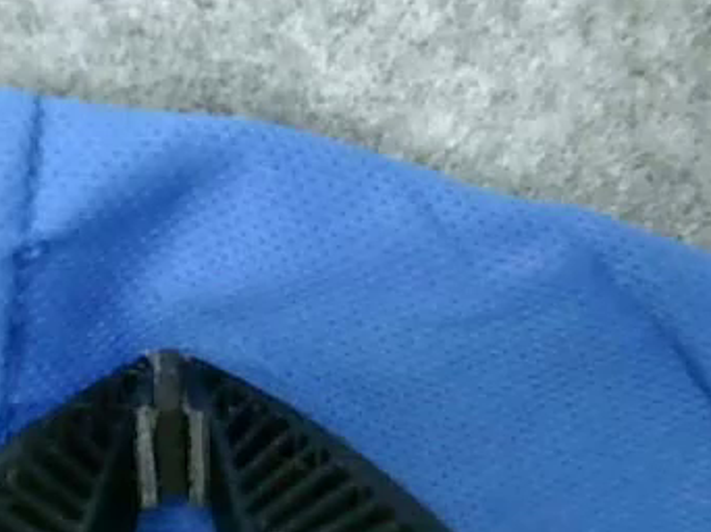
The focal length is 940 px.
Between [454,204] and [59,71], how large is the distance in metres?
0.049

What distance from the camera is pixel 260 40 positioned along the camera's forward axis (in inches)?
4.33

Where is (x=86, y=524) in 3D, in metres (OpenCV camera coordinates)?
(-0.026, 0.025, 0.091)

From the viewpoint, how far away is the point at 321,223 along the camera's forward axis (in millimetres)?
112

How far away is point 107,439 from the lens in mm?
105

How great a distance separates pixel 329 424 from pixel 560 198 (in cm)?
4.0

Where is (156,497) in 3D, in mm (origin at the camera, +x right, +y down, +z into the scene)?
(-24, 28, 112)

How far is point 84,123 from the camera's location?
4.11 inches

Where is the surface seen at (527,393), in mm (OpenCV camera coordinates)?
(21, 16, 125)

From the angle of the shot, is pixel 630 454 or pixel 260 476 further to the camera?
pixel 630 454

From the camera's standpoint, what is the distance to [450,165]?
11.7cm

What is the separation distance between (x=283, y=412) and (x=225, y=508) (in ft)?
0.043

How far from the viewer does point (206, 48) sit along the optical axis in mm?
109

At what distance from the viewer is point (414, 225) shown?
114mm

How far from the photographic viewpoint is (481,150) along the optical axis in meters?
0.117

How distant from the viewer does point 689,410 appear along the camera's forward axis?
12.9cm

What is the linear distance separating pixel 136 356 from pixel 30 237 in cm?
2.0

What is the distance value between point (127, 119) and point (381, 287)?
3.7 centimetres

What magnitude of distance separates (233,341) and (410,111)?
0.116 ft
